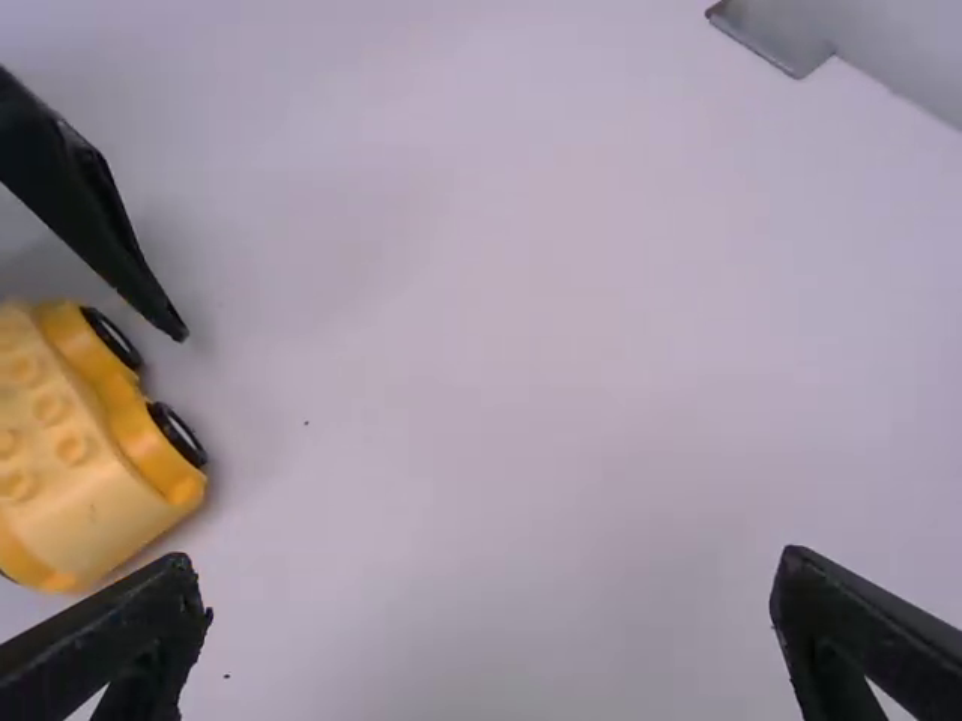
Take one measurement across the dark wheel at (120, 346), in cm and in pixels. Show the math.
Physical size ~ 2.9 cm
Edge pixels: (85, 307), (140, 368)
Size in the image = sqrt((140 - 85)**2 + (368 - 307)**2) = 82 px
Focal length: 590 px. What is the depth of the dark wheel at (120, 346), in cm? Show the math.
Depth = focal length * physical size / size in the image = 590 * 2.9 / 82 = 20.9 cm
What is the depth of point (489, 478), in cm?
20.7
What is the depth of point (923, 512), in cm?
20.5
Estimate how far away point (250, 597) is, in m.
0.189
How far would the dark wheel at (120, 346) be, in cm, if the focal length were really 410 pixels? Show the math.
Depth = focal length * physical size / size in the image = 410 * 2.9 / 82 = 14.5 cm
